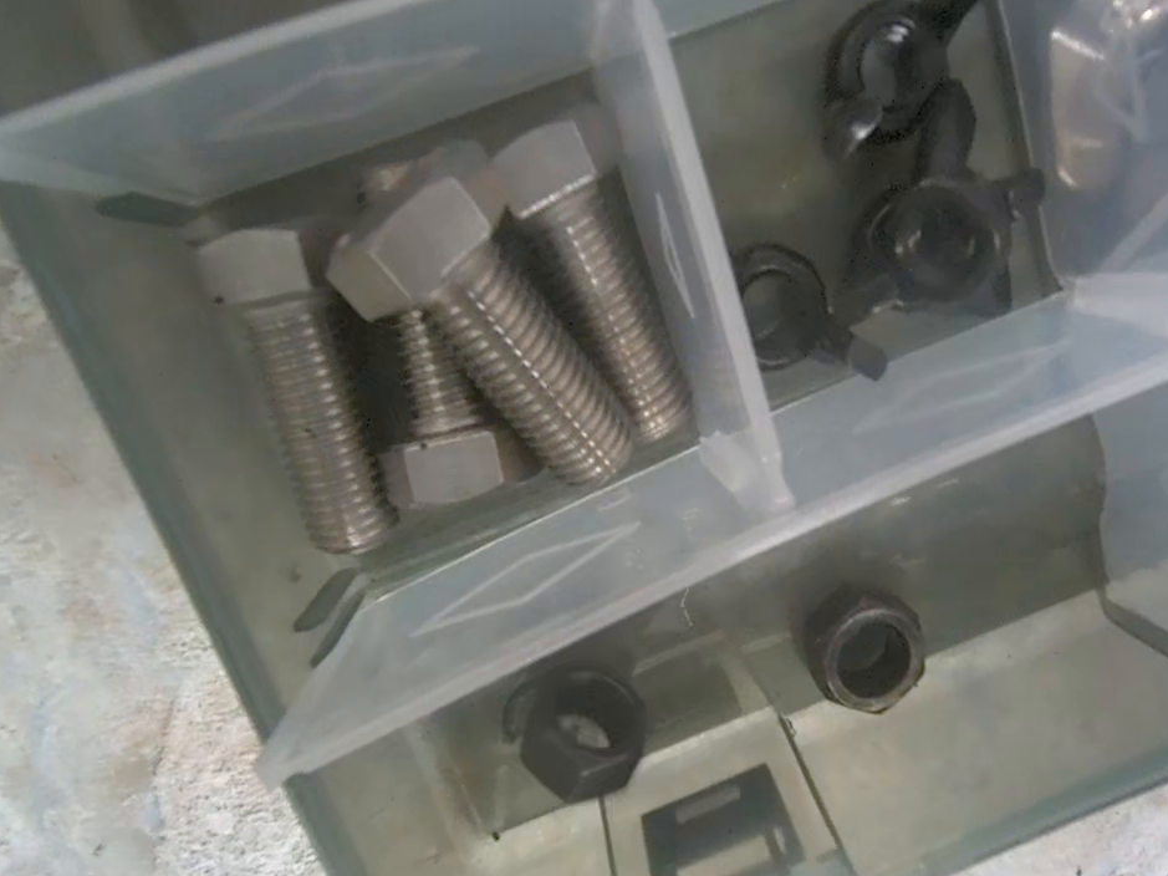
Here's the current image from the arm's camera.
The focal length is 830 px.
To get to the screw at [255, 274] in this view, which way must the small round black nut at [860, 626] slide, left or right?
Answer:
left
in the photo, does the small round black nut have to go down or up to get to the screw?
Answer:
up
Is the small round black nut narrow enough relative to a 4.8 cm gripper opening? (yes/no)
Answer:
Yes.
